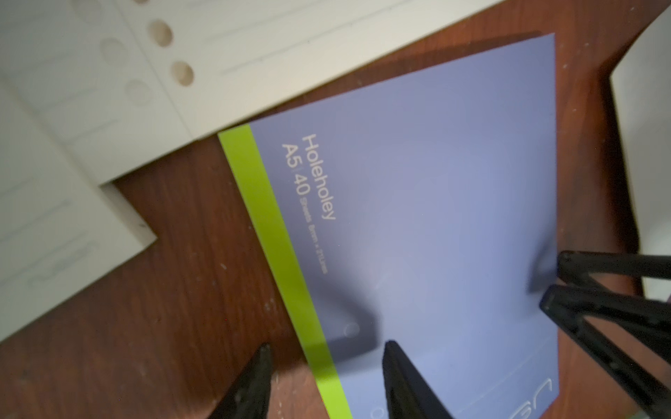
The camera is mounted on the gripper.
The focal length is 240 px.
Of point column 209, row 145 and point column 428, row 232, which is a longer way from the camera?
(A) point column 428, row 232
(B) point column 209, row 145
A
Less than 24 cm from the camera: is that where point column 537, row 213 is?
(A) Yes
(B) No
A
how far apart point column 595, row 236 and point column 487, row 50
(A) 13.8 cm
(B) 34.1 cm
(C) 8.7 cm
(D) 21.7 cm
A
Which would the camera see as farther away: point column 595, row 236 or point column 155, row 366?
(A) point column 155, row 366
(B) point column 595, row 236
B
